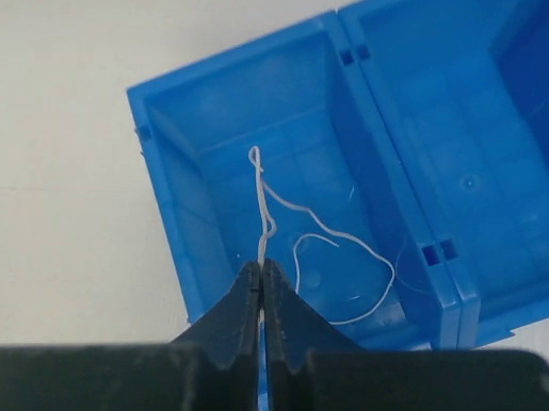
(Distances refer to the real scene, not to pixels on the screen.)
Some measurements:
Q1. Distance of the spot at pixel x=48, y=295 relative to the spot at pixel x=277, y=210? Tell me briefly.
A1. They're about 0.226 m apart.

Q2. Could you check if the spot at pixel x=133, y=215 is closer to the camera than 0.64 m? (Y/N)
A2. Y

Q3. The spot at pixel x=325, y=190 is how far from the camera? Tell me briefly.
A3. Around 0.364 m.

Q4. how far apart the spot at pixel x=133, y=215 and the spot at pixel x=37, y=228
Tell me briefly.
A4. 0.098 m or so.

Q5. What's the camera's distance to the spot at pixel x=277, y=210? Tell me briefly.
A5. 0.366 m.

